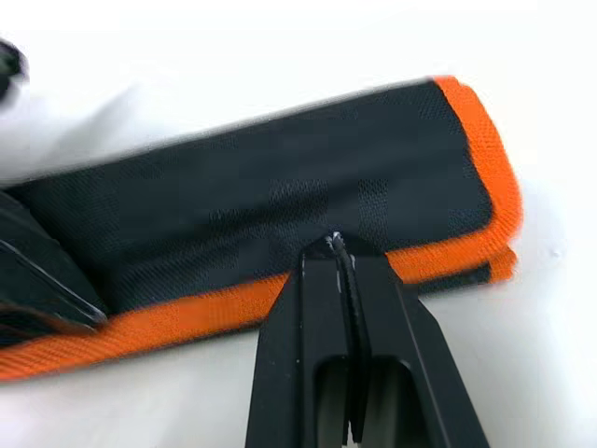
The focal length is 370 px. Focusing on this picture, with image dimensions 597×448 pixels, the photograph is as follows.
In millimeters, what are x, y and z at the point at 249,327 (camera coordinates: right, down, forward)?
(-13, 27, 96)

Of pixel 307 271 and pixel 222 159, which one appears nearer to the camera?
pixel 307 271

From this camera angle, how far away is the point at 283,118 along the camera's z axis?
0.127 metres

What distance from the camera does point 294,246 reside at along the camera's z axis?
103 mm

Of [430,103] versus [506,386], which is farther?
[430,103]

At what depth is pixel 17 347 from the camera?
0.098 meters

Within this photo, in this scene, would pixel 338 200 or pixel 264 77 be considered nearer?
pixel 338 200

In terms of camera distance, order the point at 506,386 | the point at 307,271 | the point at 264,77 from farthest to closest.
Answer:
the point at 264,77
the point at 506,386
the point at 307,271

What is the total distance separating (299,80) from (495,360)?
0.431 feet

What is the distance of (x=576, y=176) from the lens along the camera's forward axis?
12.7cm

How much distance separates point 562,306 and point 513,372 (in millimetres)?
26

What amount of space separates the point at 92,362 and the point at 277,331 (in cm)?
6.4

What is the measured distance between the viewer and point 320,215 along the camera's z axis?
0.108 m

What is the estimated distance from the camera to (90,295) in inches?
3.72

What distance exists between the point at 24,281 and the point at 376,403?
0.084 m

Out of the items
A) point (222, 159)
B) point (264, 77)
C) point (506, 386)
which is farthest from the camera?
point (264, 77)

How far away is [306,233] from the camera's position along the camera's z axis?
0.346 ft

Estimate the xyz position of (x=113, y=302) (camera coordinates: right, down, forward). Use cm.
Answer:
(-5.0, 2.2, 9.9)

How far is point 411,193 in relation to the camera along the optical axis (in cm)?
11.0

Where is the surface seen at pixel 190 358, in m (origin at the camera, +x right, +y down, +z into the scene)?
(-0.028, 0.036, 0.095)

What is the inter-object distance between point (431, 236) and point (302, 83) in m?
0.094

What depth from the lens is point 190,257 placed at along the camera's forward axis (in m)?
0.104

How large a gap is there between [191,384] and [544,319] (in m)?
0.098
